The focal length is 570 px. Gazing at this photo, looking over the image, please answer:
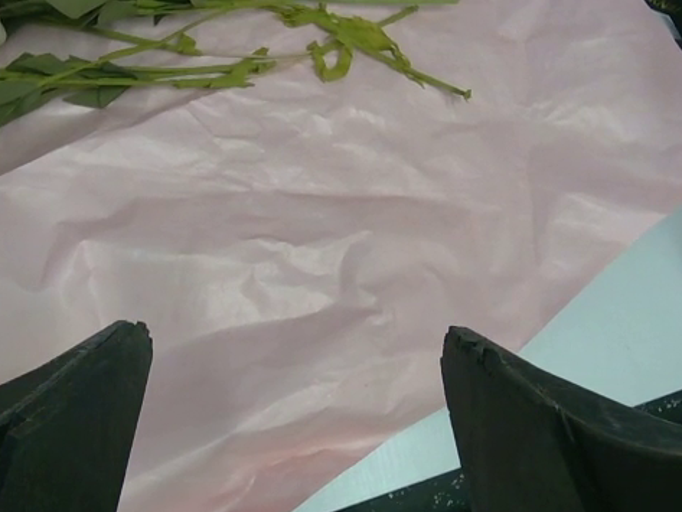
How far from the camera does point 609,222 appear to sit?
44.5 cm

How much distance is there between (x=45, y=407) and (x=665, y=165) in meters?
0.492

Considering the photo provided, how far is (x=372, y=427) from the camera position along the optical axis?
347mm

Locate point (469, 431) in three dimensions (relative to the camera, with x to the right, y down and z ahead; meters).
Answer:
(0.028, 0.038, 0.125)

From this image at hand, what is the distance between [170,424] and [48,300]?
0.296ft

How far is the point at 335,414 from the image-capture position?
331 millimetres

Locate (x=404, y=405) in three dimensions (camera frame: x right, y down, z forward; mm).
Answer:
(39, 94, 357)

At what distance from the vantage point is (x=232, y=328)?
320 millimetres

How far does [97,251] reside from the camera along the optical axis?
0.294 m

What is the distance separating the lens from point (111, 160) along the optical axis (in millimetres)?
311

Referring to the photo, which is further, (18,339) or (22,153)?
(22,153)

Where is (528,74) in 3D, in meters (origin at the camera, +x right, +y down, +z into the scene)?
(0.150, -0.146, 0.466)

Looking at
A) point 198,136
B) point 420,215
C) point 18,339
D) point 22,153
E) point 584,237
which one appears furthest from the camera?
point 584,237

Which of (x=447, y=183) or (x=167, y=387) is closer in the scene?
(x=167, y=387)

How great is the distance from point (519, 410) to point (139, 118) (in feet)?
0.965

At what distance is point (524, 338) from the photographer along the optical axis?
0.405 metres

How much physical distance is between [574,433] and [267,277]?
10.48 inches

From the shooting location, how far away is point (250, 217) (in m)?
0.341

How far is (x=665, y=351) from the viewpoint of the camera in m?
0.475

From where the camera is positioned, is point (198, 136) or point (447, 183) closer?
point (198, 136)

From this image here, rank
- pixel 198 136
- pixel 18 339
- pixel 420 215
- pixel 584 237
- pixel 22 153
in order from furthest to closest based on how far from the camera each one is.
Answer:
pixel 584 237 → pixel 420 215 → pixel 198 136 → pixel 22 153 → pixel 18 339

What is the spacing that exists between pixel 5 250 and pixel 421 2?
1.109 ft

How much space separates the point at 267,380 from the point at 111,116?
177 millimetres
